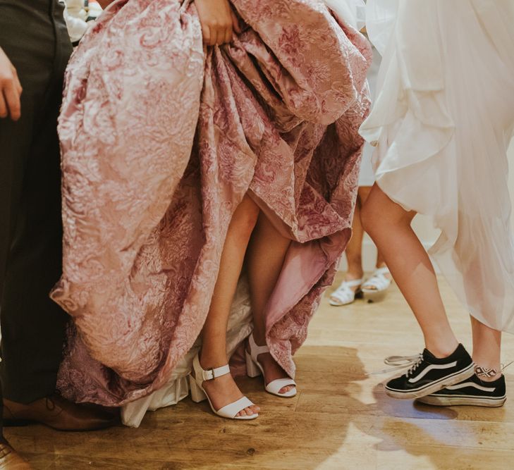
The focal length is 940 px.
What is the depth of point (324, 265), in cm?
237.5
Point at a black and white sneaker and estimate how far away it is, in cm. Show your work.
Pixel: (431, 374)
Opposite edges: (386, 392), (472, 359)
Size in pixels = √((472 − 386)² + (392 − 359)²) = 92 px
Actual size ≈ 21.5 cm
Depth = focal length × actual size / size in pixels = 940 × 21.5 / 92 = 219.7 cm
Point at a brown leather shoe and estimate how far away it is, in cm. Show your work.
Pixel: (57, 414)
Opposite edges: (3, 410), (118, 420)
Size in pixels = √((118 − 3)² + (420 − 410)²) = 115 px
Actual size ≈ 26.2 cm
Depth = focal length × actual size / size in pixels = 940 × 26.2 / 115 = 214.2 cm
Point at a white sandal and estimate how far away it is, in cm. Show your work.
Pixel: (203, 394)
Opposite edges: (192, 367), (254, 418)
Size in pixels = √((254 − 192)² + (418 − 367)²) = 80 px
Actual size ≈ 19.3 cm
Depth = focal length × actual size / size in pixels = 940 × 19.3 / 80 = 226.8 cm
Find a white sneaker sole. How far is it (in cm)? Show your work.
Pixel: (433, 385)
Opposite edges: (389, 396), (474, 372)
Size in pixels = √((474 − 389)² + (396 − 372)²) = 88 px
Actual size ≈ 20.4 cm
Depth = focal length × actual size / size in pixels = 940 × 20.4 / 88 = 217.9 cm
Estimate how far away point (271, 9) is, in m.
1.977
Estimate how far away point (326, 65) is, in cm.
202.1
